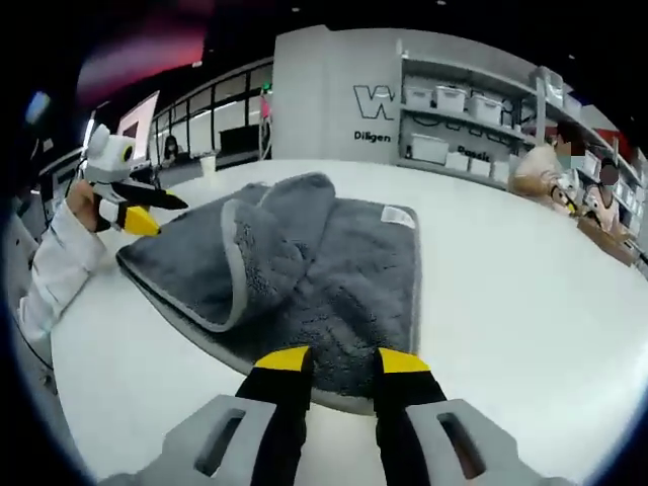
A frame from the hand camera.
**Give me the depth of the surface at [405, 299].
1) 16.1 cm
2) 26.2 cm**
1) 16.1 cm

**As seen in the photo, which lies farther from the camera: the white label located at [398, 215] or the surface at [418, 154]?
1) the surface at [418, 154]
2) the white label located at [398, 215]**
1) the surface at [418, 154]

**How far into the scene is the surface at [464, 353], counting from the camera?
1) 48.3 cm
2) 23.6 cm
3) 11.5 cm**
3) 11.5 cm

**Measure how far the white label located at [398, 215] and the surface at [418, 154] are from each other.
1) 104.0 cm
2) 808.5 cm
3) 206.0 cm
4) 408.1 cm**
3) 206.0 cm

